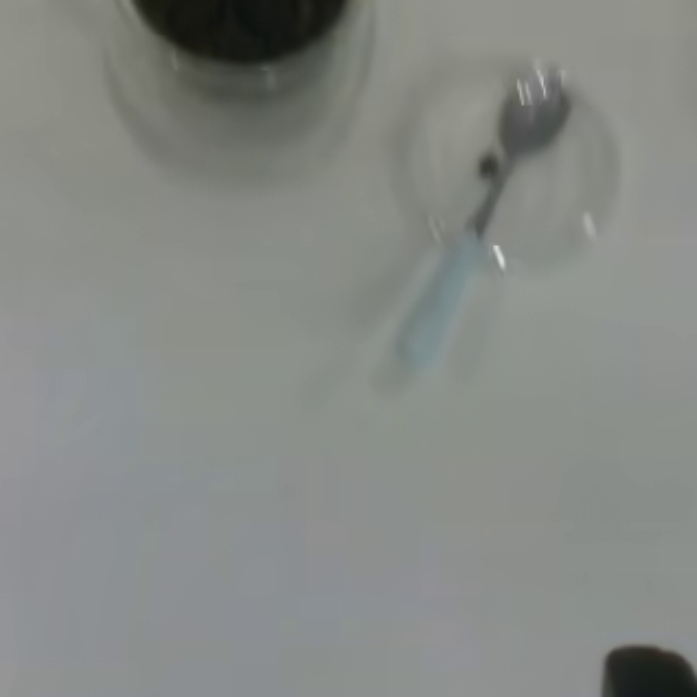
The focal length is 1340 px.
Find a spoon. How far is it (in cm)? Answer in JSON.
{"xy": [535, 112], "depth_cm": 54.6}
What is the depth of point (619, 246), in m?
0.540
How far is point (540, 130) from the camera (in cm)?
54.4
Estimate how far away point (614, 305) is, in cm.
53.4
